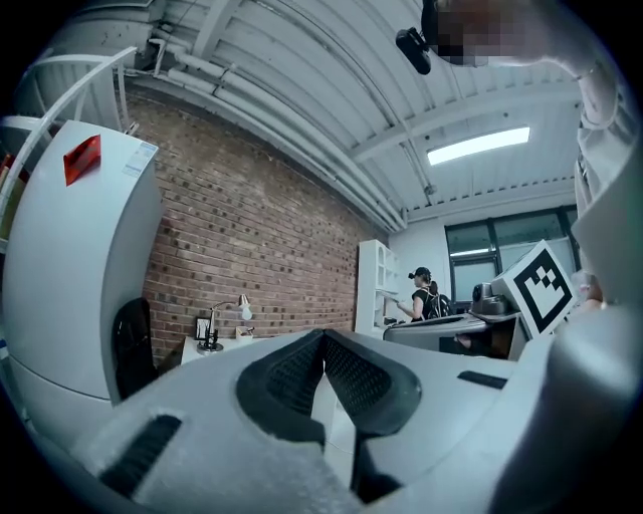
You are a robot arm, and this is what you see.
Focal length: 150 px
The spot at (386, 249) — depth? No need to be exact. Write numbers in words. seven feet
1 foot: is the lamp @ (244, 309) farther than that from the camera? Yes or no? yes
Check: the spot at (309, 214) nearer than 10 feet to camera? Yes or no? yes
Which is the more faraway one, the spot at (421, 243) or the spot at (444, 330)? the spot at (421, 243)
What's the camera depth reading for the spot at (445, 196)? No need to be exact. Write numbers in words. seven feet
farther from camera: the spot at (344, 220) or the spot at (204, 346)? the spot at (344, 220)
